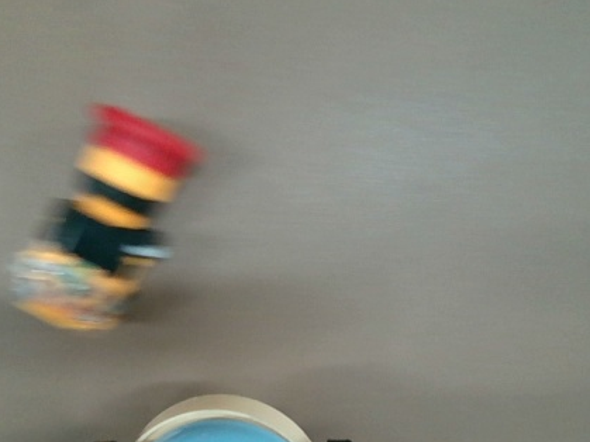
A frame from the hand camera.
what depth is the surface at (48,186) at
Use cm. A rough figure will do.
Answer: 21 cm, roughly.
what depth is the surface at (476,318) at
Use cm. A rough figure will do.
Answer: 22 cm, roughly.
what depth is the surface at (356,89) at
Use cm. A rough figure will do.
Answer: 22 cm, roughly.
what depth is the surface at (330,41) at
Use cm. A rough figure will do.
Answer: 22 cm, roughly.
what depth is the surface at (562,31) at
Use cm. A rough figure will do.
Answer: 22 cm, roughly.
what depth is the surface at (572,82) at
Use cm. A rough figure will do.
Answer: 22 cm, roughly.
